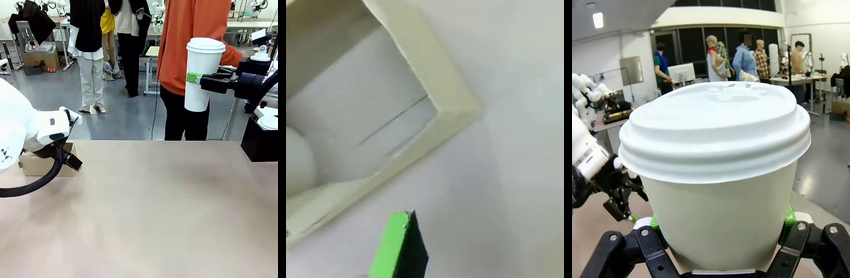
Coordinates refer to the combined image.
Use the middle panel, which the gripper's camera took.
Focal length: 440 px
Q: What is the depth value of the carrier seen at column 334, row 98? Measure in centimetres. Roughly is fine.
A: 30
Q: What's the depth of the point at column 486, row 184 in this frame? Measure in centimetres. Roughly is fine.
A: 26
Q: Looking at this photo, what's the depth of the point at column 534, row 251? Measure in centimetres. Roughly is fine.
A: 26
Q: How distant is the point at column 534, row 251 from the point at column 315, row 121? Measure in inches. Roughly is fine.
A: 7
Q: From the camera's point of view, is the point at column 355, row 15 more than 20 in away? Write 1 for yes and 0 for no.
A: 0
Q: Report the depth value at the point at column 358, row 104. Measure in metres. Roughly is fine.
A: 0.29
